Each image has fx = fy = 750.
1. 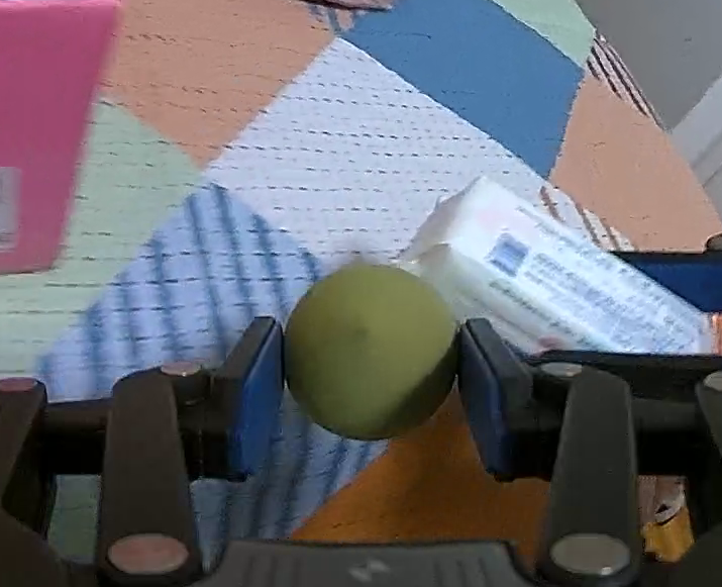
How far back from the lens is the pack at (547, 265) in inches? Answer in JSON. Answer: {"value_in": 7.8}
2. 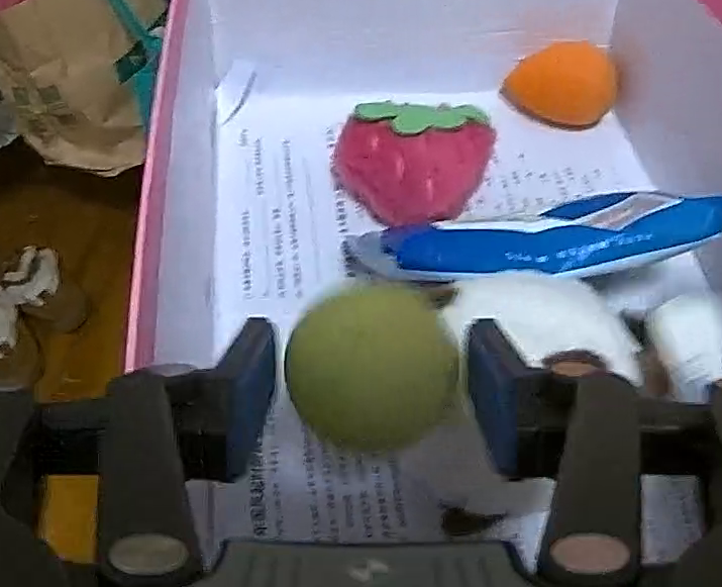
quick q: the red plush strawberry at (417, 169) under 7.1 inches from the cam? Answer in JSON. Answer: {"value": false}
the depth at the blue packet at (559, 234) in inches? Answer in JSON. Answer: {"value_in": 9.1}
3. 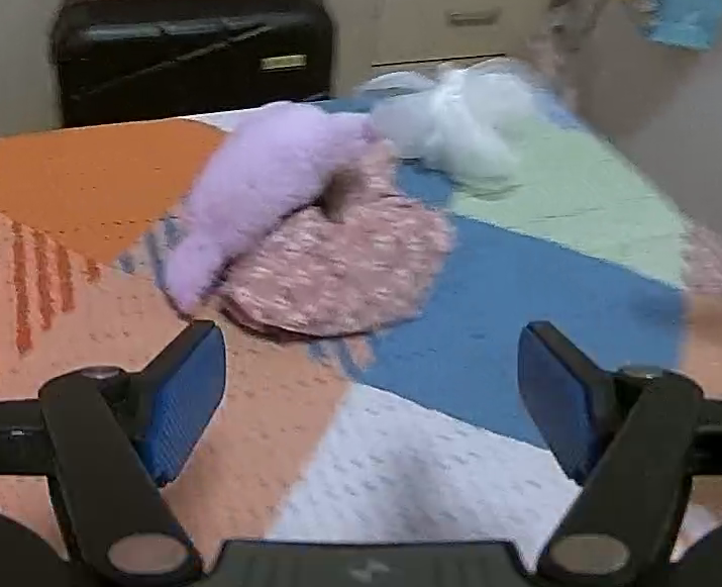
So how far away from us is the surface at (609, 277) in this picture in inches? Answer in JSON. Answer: {"value_in": 13.2}
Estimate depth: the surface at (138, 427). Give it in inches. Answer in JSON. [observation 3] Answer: {"value_in": 4.1}
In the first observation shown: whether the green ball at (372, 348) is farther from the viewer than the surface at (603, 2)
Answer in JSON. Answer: {"value": false}
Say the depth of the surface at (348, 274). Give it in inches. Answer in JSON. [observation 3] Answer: {"value_in": 11.2}
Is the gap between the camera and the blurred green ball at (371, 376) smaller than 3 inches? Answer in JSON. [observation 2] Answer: {"value": false}
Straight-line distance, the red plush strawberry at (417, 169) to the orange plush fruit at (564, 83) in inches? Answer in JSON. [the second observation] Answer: {"value_in": 4.0}
